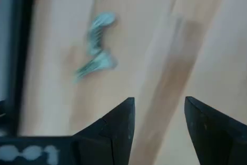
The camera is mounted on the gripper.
Input: you're the gripper. is the blurred packet seen at (96, 47) less than 20 cm from your fingertips?
Output: yep
